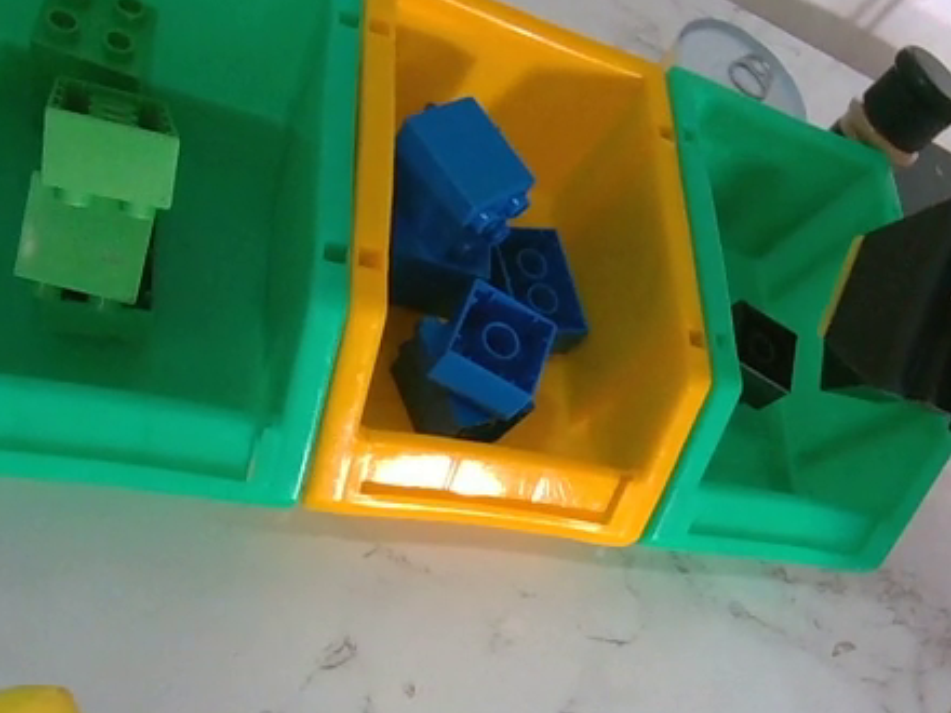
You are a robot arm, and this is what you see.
Operator: Planning a pinch grasp on the blue brick at x=465, y=184: how wide is it?
Robot: 44 mm.
Operator: Let me know the depth of the blue brick at x=465, y=184.
Robot: 278 mm.
Operator: Quick one: the green lego at x=96, y=33 or the yellow-orange bin at x=580, y=109, which is farther out from the camera?
Robot: The yellow-orange bin.
